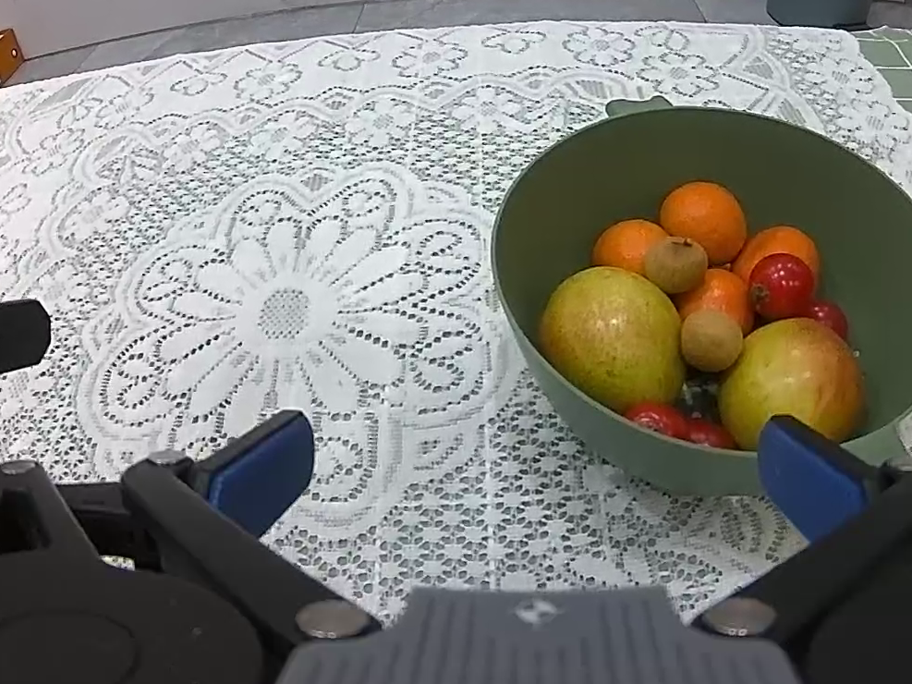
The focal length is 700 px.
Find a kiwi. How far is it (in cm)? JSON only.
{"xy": [674, 263], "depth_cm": 29.7}
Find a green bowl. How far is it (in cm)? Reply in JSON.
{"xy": [884, 263], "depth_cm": 30.3}
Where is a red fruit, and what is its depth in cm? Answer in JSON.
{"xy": [782, 285], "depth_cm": 28.9}
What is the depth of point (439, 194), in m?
0.424
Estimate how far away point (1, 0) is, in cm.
142.3
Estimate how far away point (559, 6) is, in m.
1.529
